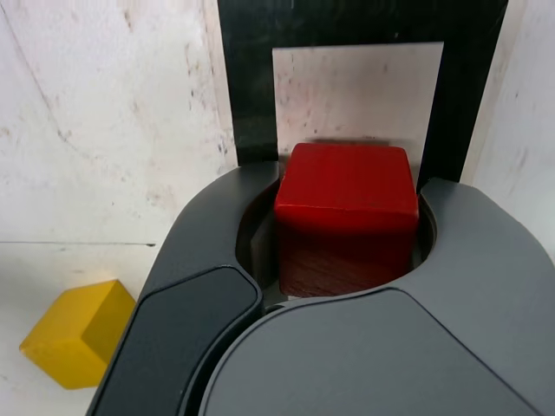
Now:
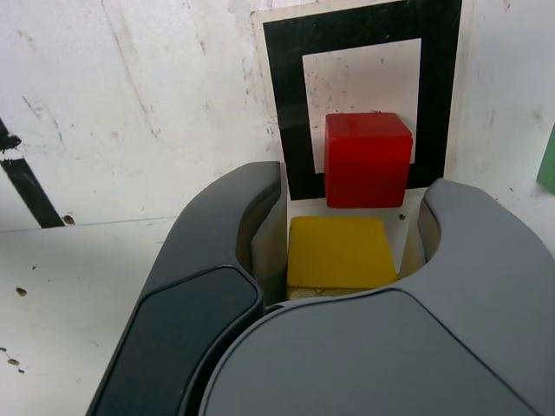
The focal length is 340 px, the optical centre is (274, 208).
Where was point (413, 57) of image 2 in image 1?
[429, 67]
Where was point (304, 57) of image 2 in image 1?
[275, 52]
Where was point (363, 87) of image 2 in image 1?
[355, 102]
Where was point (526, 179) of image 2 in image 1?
[551, 240]
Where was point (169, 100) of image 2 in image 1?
[82, 93]
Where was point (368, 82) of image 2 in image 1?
[363, 97]
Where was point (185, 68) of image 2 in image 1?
[102, 49]
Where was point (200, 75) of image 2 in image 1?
[125, 62]
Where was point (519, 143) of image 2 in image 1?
[551, 196]
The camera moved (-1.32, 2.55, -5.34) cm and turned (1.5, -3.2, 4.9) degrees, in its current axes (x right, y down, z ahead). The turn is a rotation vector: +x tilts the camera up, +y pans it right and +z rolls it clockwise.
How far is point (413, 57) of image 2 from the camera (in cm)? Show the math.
In image 1: (429, 67)
Lens distortion: small
With the camera's turn undone = (429, 67) rotated by (-1.5, 3.2, -4.9) degrees = (438, 60)
Shift in x = 438 - 413 = 25 px
Pixels from centre = 438 - 274 = 164 px
Depth = (focal length * move right - pixels from centre * move ahead) / shift = (340 * (-1.32) - 164 * (-5.34)) / 25 = (-448.8 - (-875.76)) / 25 = 426.96 / 25 = 17.1 cm
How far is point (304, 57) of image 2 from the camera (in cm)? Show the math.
In image 1: (275, 52)
Lens distortion: small
With the camera's turn undone = (275, 52) rotated by (-1.5, 3.2, -4.9) degrees = (281, 62)
Shift in x = 281 - 304 = -23 px
Pixels from centre = 281 - 274 = 7 px
Depth = (focal length * move right - pixels from centre * move ahead) / shift = (340 * (-1.32) - 7 * (-5.34)) / (-23) = (-448.8 - (-37.38)) / (-23) = -411.42 / (-23) = 17.9 cm
